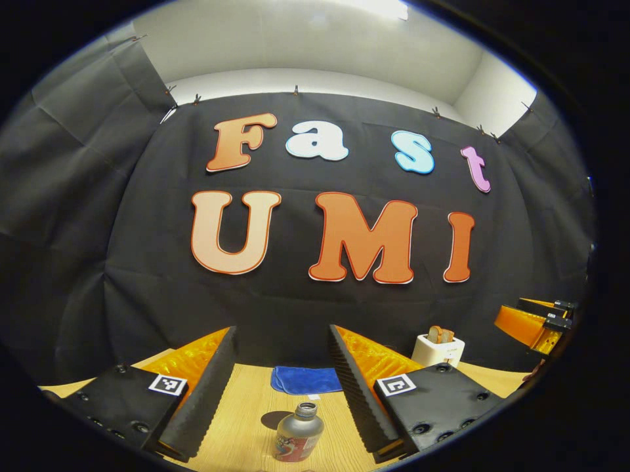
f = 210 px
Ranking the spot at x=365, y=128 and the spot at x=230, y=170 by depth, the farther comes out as the spot at x=365, y=128.
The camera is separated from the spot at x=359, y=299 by 57 cm.
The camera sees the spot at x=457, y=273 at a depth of 60 cm.
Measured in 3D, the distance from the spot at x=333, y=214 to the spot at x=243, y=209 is 26 cm.
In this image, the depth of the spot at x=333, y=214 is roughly 60 cm.
